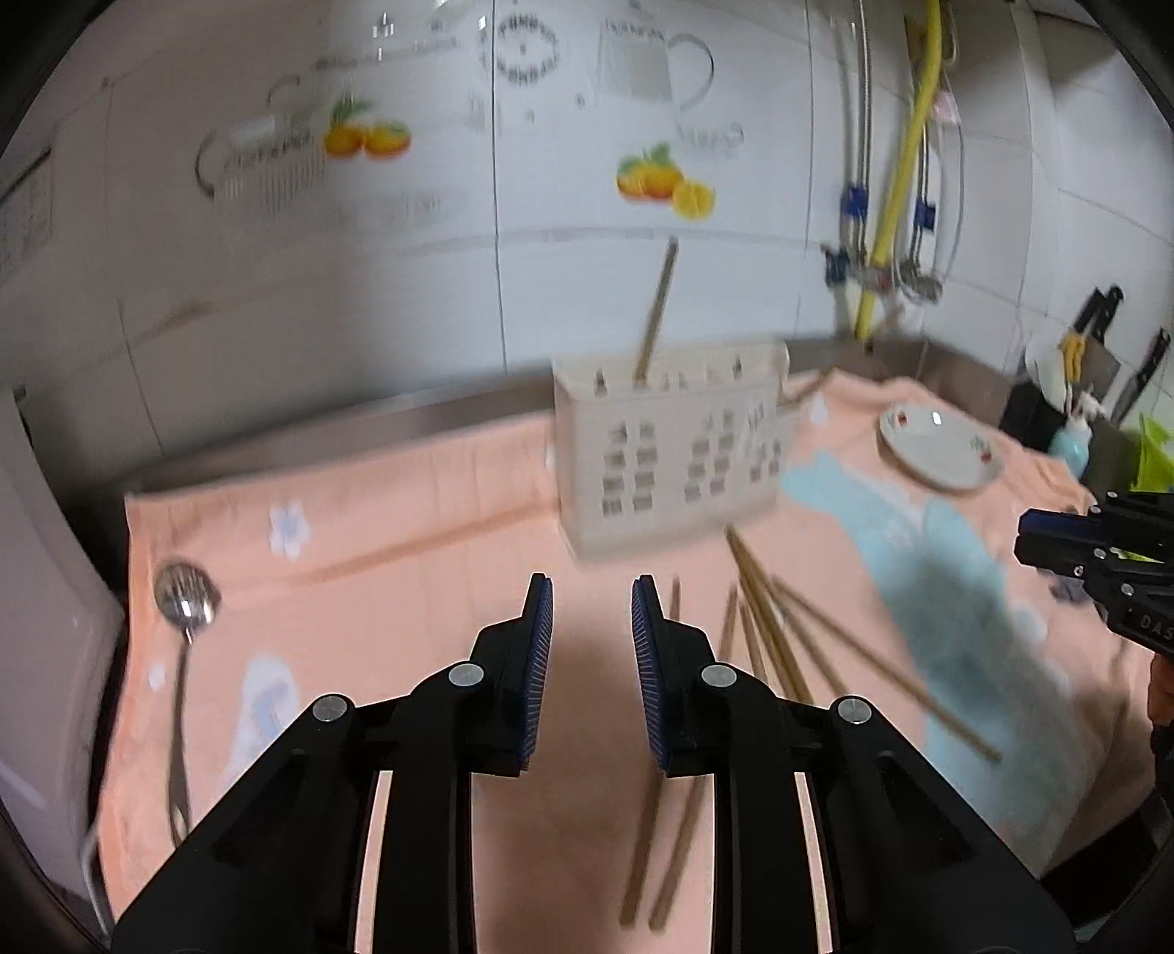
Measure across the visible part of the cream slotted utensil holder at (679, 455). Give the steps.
Real size ≈ 14.2 cm
Edges: (667, 349), (682, 534)
Apparent size = √((682 - 667)² + (534 - 349)²) = 186 px
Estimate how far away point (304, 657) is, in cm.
25.4
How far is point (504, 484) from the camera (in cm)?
36.0
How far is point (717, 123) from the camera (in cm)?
30.3
